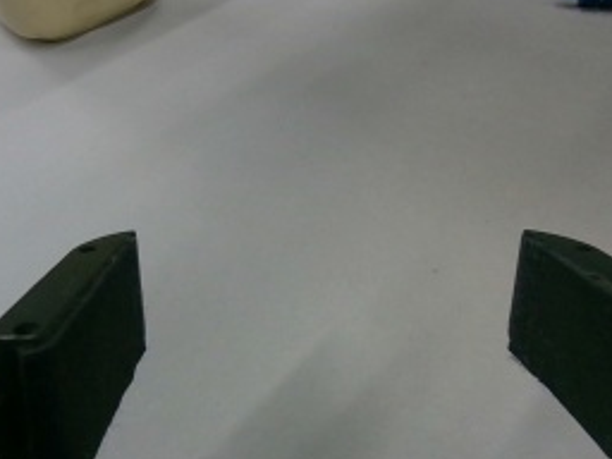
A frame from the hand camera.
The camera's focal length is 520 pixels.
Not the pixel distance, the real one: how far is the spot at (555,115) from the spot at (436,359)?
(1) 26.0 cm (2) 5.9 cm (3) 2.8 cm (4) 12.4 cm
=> 4
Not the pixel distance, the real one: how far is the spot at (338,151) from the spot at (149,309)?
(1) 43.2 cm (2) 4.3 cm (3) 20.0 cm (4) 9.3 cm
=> 4
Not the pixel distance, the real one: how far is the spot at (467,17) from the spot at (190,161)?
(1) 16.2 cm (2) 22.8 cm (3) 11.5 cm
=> 1
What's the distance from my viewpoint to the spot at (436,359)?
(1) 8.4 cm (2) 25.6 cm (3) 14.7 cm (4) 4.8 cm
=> 3
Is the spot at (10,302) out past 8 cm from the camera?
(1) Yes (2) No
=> 1
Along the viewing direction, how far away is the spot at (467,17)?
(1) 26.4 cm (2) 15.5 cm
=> 1
